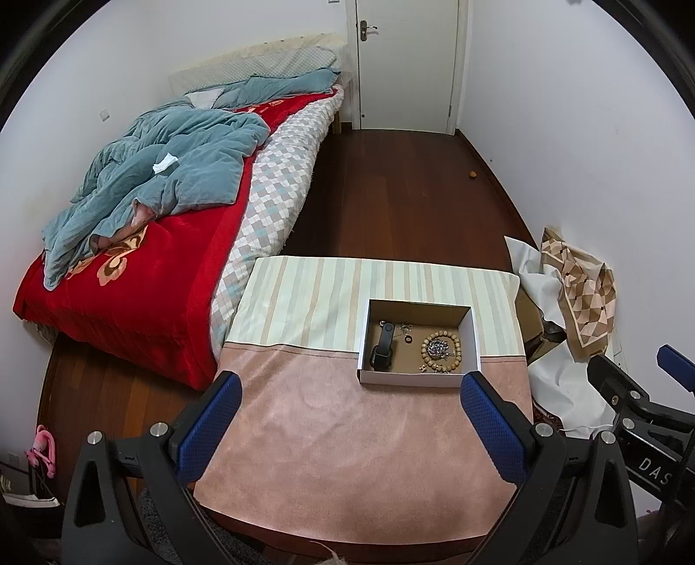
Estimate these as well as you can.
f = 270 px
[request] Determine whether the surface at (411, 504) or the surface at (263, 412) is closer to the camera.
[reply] The surface at (411, 504).
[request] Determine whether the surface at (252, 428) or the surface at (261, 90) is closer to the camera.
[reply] The surface at (252, 428).
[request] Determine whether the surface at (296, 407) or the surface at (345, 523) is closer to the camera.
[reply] The surface at (345, 523).
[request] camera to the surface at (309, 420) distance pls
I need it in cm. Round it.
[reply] Approximately 38 centimetres.
